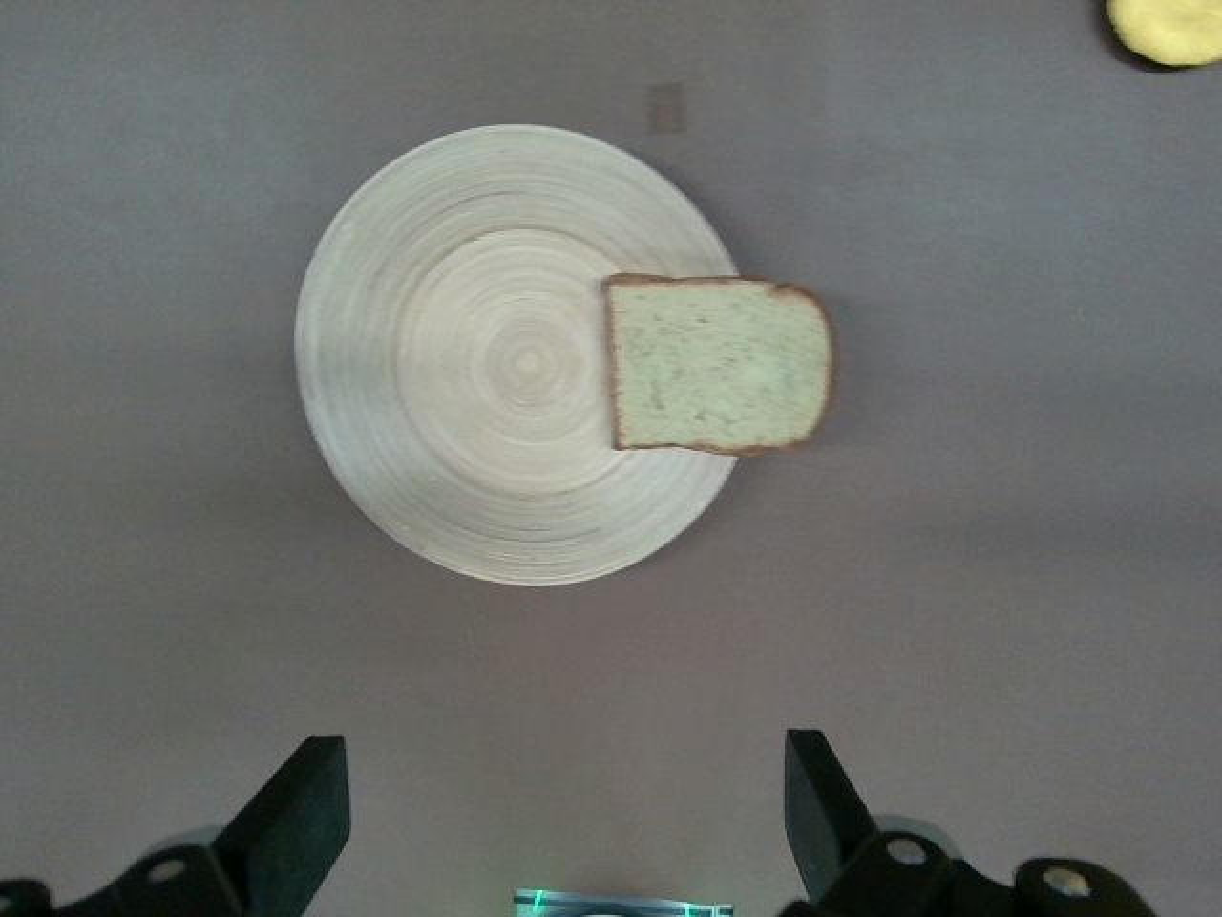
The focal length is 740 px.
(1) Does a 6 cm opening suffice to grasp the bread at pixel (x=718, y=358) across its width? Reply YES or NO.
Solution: NO
